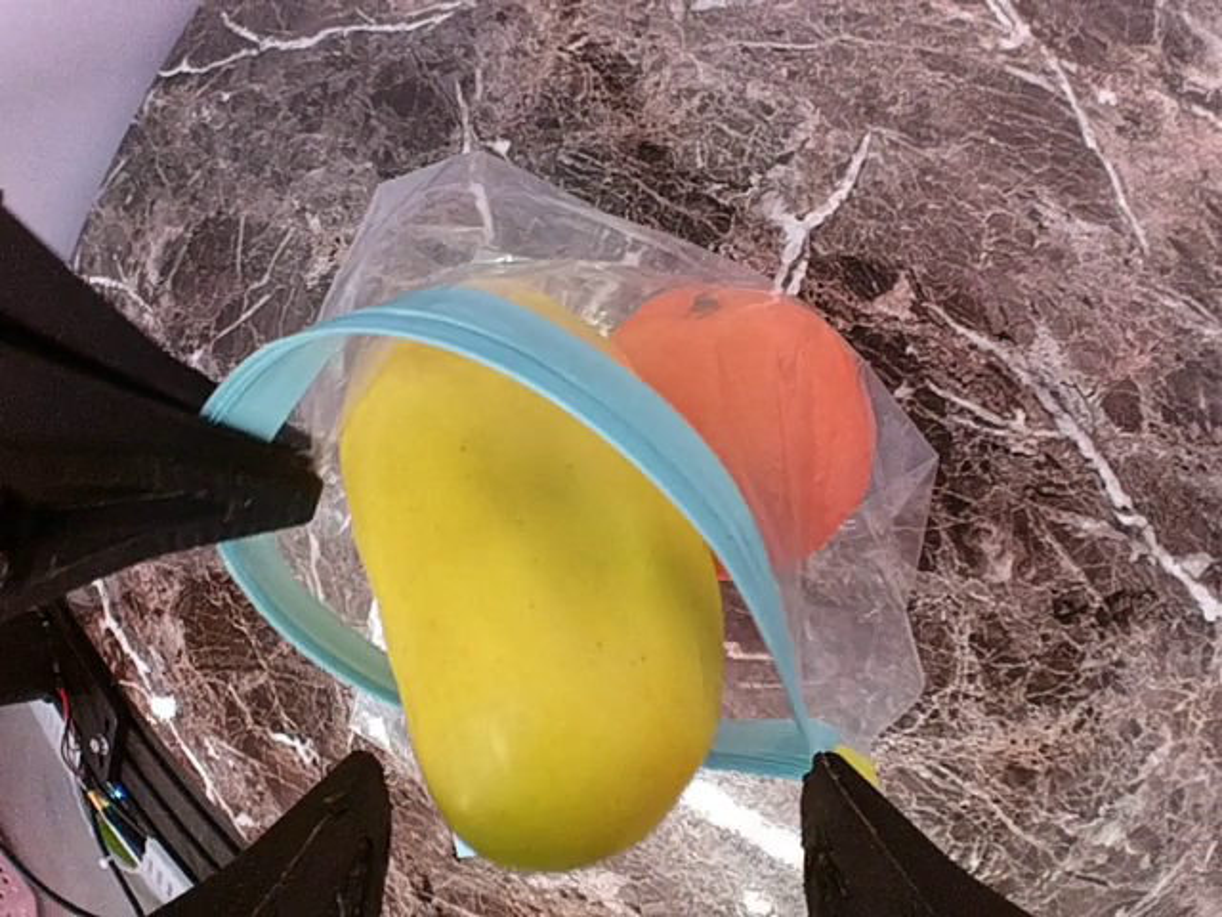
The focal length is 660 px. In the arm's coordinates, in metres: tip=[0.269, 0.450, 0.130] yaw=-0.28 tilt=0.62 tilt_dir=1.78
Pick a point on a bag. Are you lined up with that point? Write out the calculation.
Bag: pixel (825, 621)
Where the gripper would land, going straight down: (595, 792)
Offset right in the picture ≈ 0.037 m
Offset up in the picture ≈ 0.011 m
Picture right, in the arm's axes = (cos(yaw), sin(yaw)) = (cos(-0.28), sin(-0.28)) = (0.961, -0.276)
Picture up, in the arm's axes = (-sin(yaw), cos(yaw)) = (0.276, 0.961)
Move = offset right × picture right + offset up × picture up = 0.037 × (0.961, -0.276) + 0.011 × (0.276, 0.961) = (0.039, 0.000) m
New position = tip + move = (0.269, 0.450) + (0.039, 0.000) = (0.308, 0.450) m
Distance to move = √(0.039² + 0.000²) = 0.039 m
Lined up (within 0.02 m)? 0.039 ≥ 0.02, so no
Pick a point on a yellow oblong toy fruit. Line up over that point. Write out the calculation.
Yellow oblong toy fruit: pixel (548, 597)
Where the gripper would land, going straight down: (595, 792)
Offset right in the picture ≈ -0.001 m
Offset up in the picture ≈ 0.033 m
Picture right, in the arm's axes = (cos(yaw), sin(yaw)) = (cos(-0.28), sin(-0.28)) = (0.961, -0.276)
Picture up, in the arm's axes = (-sin(yaw), cos(yaw)) = (0.276, 0.961)
Move = offset right × picture right + offset up × picture up = -0.001 × (0.961, -0.276) + 0.033 × (0.276, 0.961) = (0.008, 0.032) m
New position = tip + move = (0.269, 0.450) + (0.008, 0.032) = (0.277, 0.482) m
Distance to move = √(0.008² + 0.032²) = 0.033 m
Lined up before the move (within 0.02 m)? 0.033 ≥ 0.02, so no
